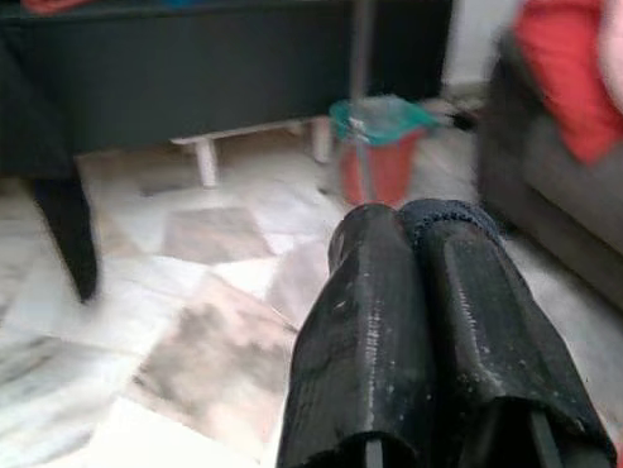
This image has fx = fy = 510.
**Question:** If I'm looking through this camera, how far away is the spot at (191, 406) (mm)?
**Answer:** 967 millimeters

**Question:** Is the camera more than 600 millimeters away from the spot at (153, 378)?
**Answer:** Yes

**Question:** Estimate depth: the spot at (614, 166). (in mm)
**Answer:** 978 millimeters

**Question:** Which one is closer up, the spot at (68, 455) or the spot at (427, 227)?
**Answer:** The spot at (427, 227)

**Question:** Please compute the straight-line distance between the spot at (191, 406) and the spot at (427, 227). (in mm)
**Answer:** 974 millimeters

